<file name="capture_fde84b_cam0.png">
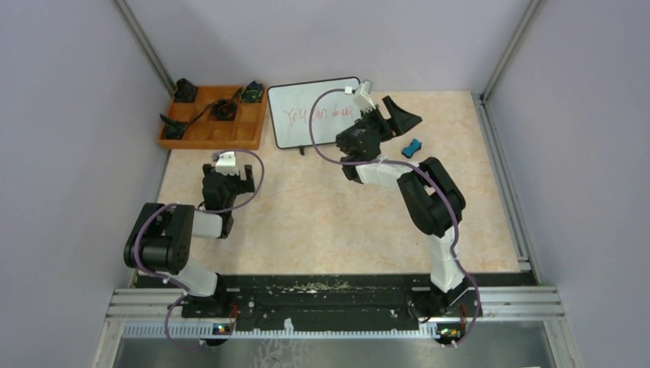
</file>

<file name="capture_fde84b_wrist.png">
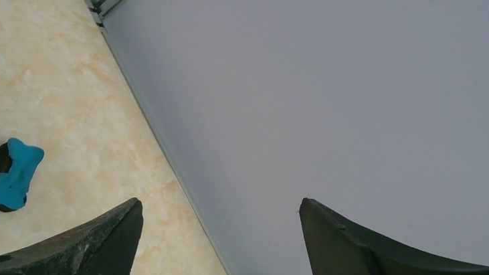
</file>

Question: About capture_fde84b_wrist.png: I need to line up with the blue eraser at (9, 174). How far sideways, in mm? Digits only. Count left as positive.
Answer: +215

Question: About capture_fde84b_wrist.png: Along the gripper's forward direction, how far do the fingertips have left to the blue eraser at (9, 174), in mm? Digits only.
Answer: 93

